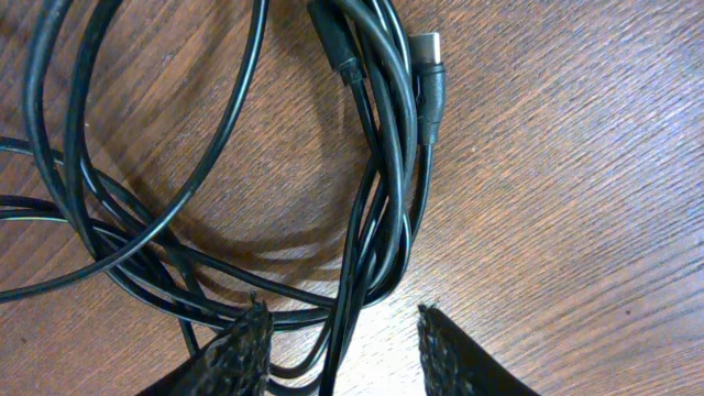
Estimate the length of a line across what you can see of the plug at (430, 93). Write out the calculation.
Real size ~ 2.8 cm
Edge pixels: (424, 34), (435, 142)
Size in pixels = sqrt((435 - 424)**2 + (142 - 34)**2) = 109 px
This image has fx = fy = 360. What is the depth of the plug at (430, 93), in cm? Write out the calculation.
Distance from the camera = focal length * real size / size in pixels = 360 * 2.8 / 109 = 9.2 cm
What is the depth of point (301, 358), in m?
0.150
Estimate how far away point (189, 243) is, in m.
0.132
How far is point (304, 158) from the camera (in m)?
0.112
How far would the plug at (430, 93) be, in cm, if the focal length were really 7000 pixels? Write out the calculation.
Distance from the camera = focal length * real size / size in pixels = 7000 * 2.8 / 109 = 179.8 cm
